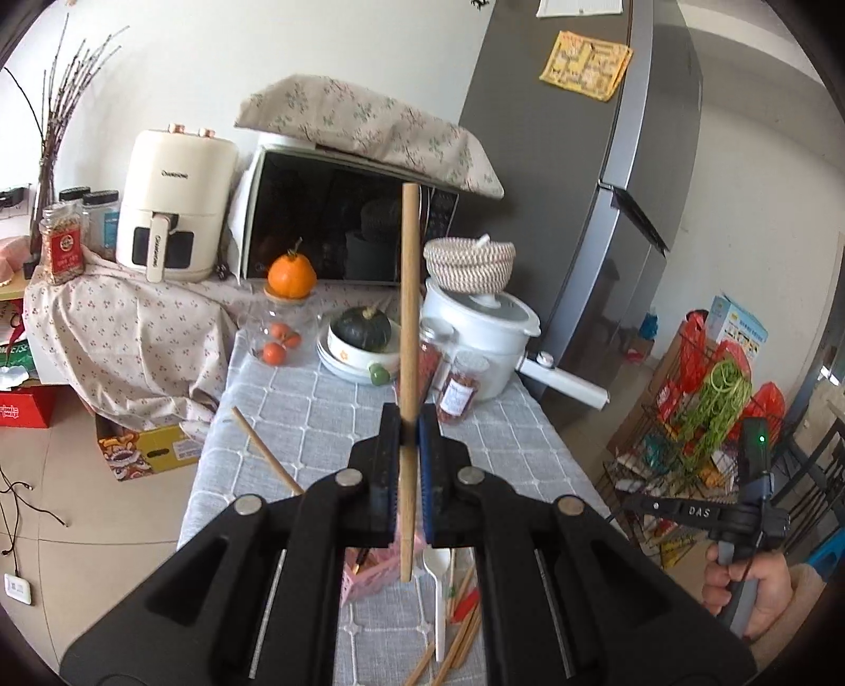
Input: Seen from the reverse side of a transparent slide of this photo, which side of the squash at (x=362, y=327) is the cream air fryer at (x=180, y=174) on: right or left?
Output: Right.
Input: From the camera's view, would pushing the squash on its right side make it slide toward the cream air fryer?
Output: Yes.
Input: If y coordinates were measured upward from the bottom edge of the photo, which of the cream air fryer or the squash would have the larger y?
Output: The cream air fryer.
